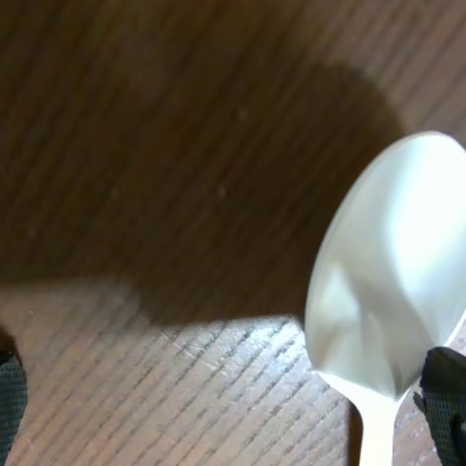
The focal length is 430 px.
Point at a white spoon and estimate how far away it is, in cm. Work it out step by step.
Position in the image: (403, 248)
Edge pixels: (337, 391), (459, 146)
Apparent size = √((459 − 337)² + (391 − 146)²) = 274 px
True size ≈ 5.5 cm
Depth = focal length × true size / apparent size = 430 × 5.5 / 274 = 8.6 cm
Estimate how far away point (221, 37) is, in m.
0.074
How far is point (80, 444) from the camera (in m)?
0.106
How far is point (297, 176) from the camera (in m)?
0.085
